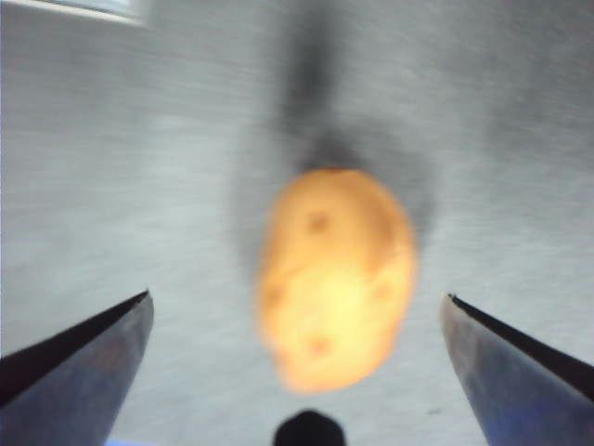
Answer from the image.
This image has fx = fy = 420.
Input: How far apart are point (356, 146) and point (378, 362) in real space, point to point?
Output: ~10 centimetres
Input: Need depth of point (548, 412) from the camera.
Output: ~9 centimetres
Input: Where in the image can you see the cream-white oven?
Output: I can't tell, because I don't see any cream-white oven.
Input: For this image, determine the depth of the potato.
Output: ~16 centimetres
